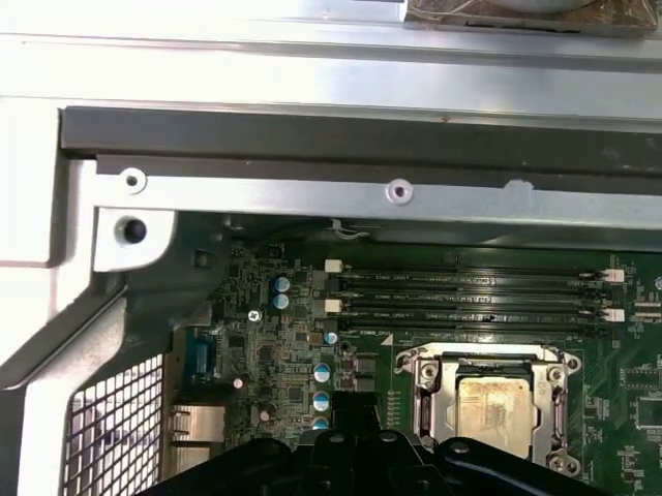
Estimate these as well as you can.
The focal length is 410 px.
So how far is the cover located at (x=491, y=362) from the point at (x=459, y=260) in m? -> About 0.057 m.
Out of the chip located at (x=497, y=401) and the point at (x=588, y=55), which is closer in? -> The chip located at (x=497, y=401) is nearer.
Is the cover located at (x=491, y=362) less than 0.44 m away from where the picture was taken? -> Yes
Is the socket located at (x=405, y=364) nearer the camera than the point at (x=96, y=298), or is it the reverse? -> The point at (x=96, y=298), it seems.
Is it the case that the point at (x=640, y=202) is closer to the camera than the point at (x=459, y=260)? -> Yes
